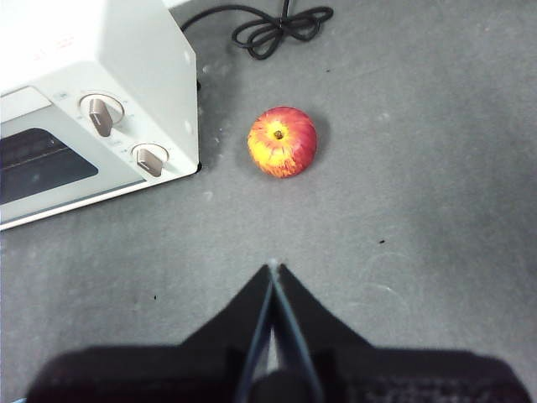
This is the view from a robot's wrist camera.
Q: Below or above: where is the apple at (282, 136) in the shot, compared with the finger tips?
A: above
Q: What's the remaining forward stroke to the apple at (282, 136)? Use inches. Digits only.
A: 10.8
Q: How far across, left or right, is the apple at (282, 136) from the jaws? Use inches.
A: 0.3 right
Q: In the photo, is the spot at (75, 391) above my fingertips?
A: no
